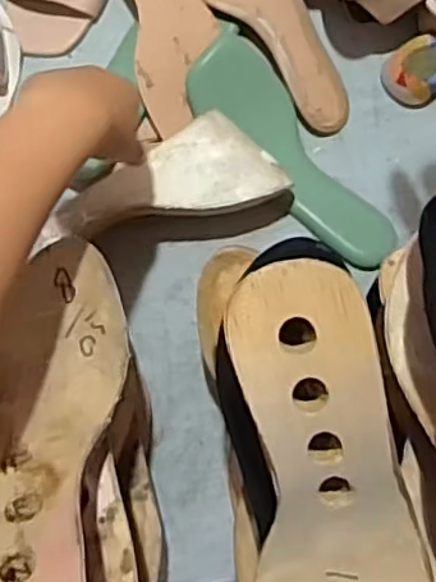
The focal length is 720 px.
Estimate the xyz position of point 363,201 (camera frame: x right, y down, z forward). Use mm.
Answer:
(126, -79, 621)

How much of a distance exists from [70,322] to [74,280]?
23mm

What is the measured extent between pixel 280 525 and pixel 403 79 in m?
0.399

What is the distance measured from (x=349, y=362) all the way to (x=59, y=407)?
16.3 cm

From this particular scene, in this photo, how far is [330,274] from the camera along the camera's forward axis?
0.297 metres

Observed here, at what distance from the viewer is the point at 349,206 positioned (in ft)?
2.036

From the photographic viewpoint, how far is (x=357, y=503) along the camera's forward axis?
0.358 meters

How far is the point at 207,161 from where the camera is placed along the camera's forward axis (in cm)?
56.1

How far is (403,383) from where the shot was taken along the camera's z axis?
1.593 ft

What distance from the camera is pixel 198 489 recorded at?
0.608 metres

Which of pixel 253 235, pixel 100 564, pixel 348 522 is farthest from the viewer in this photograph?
pixel 253 235

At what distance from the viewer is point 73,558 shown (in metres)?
0.314

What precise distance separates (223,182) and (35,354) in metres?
0.220

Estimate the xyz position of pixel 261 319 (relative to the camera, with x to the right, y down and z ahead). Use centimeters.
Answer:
(1.8, 1.0, 30.1)

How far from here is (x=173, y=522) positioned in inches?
23.71

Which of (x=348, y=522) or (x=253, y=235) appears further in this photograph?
(x=253, y=235)

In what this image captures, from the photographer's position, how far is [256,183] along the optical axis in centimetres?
56.0

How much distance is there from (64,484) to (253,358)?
111mm

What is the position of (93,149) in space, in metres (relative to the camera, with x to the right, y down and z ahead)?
(-0.064, -0.073, 0.363)

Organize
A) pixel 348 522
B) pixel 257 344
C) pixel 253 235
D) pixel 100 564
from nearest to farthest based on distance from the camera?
pixel 257 344 < pixel 348 522 < pixel 100 564 < pixel 253 235

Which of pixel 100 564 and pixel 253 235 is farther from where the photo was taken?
pixel 253 235

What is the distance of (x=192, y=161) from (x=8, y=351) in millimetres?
227

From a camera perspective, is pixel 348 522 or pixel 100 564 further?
pixel 100 564
